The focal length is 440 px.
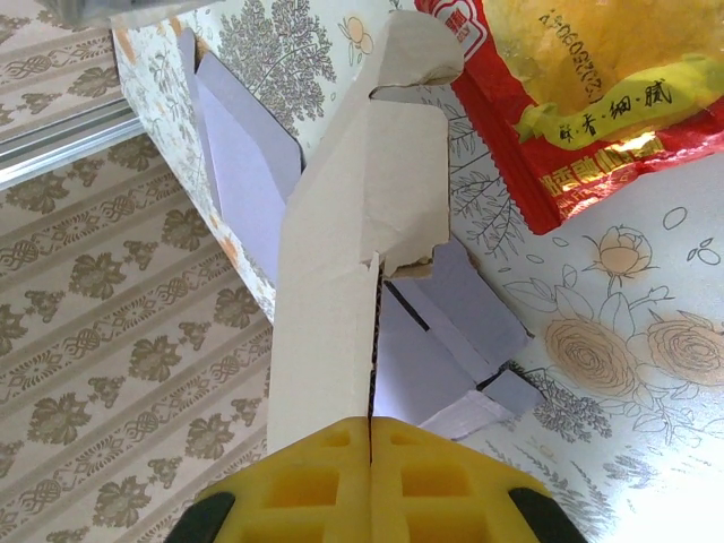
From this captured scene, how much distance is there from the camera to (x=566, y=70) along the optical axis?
110 millimetres

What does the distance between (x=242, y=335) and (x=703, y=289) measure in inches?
25.07

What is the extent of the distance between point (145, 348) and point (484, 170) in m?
0.60

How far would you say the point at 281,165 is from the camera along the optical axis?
0.30m

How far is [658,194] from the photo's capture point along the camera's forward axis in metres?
0.12

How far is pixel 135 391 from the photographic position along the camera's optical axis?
2.027 ft

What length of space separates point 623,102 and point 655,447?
0.479 ft

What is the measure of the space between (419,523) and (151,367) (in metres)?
0.66

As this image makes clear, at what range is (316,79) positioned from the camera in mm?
223

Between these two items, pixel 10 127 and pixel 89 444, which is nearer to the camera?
pixel 10 127

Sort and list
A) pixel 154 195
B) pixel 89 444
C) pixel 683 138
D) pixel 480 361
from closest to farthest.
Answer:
pixel 683 138, pixel 480 361, pixel 89 444, pixel 154 195

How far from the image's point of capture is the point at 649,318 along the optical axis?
0.15 metres

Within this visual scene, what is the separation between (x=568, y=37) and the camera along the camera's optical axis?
0.343 ft

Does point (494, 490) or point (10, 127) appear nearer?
point (494, 490)

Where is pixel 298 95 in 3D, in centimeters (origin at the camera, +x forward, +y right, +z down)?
(24.4, -3.7, -9.7)

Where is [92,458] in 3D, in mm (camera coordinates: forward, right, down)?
(587, -367, 252)

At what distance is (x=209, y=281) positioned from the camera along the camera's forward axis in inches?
26.65
